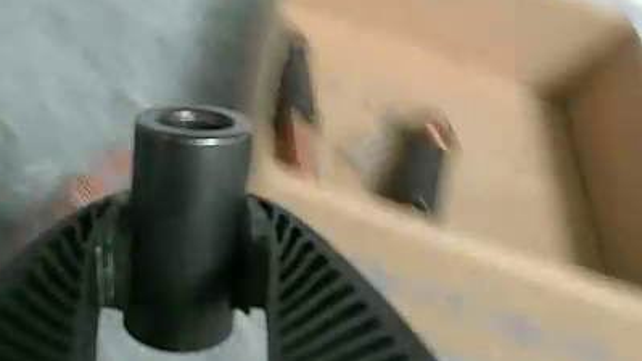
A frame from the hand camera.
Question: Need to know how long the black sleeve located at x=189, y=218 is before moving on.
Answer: 4.0 centimeters.

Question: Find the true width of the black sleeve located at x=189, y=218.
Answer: 1.8 centimeters.

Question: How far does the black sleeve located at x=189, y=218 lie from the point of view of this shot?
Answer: 11.3 centimeters.

